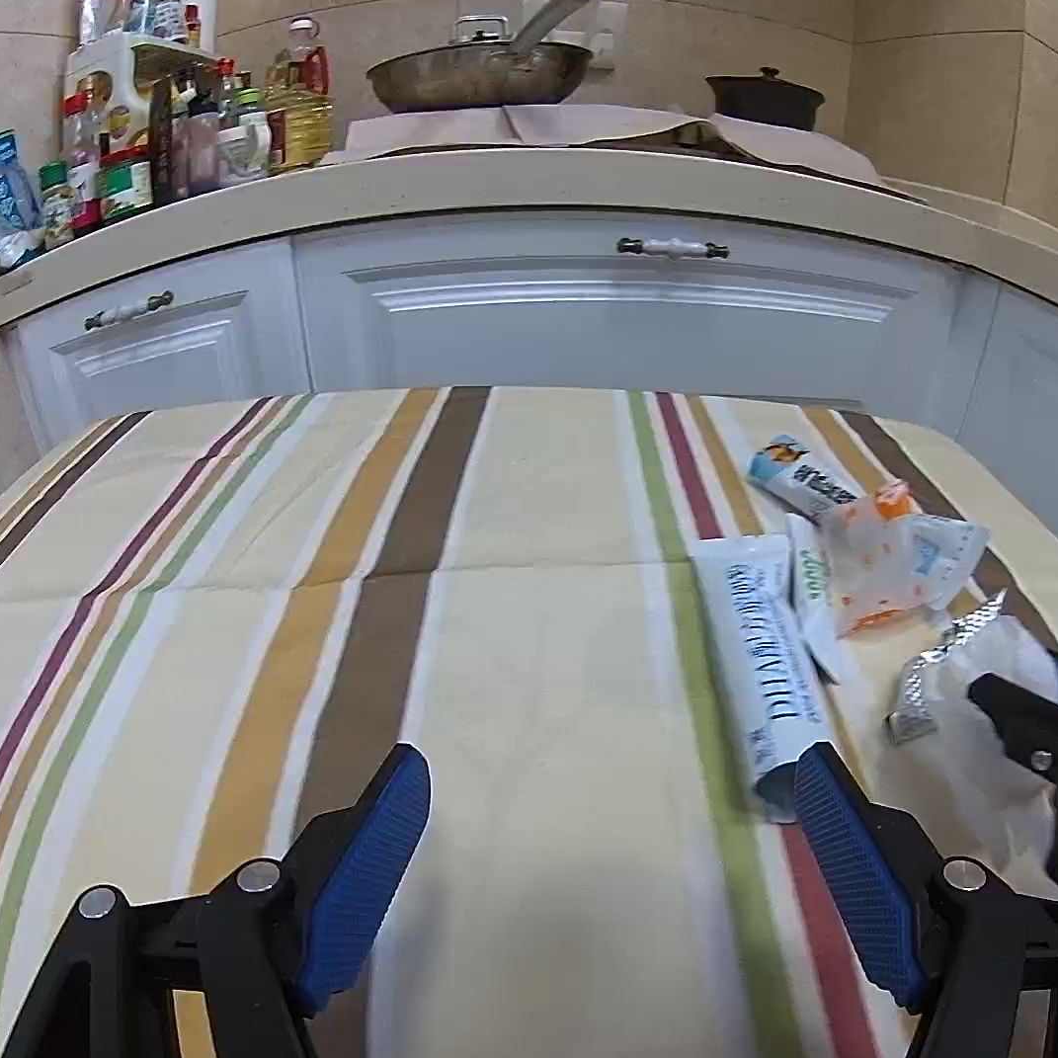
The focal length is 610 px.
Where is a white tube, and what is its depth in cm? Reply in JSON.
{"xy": [762, 652], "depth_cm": 18.6}
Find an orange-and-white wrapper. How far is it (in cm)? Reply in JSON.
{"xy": [875, 578], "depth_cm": 22.6}
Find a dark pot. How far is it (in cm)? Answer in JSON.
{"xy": [762, 93], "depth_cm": 63.3}
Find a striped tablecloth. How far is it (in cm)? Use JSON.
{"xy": [514, 604], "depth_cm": 23.5}
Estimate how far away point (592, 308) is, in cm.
58.2
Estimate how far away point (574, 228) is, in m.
0.522
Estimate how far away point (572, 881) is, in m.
0.151
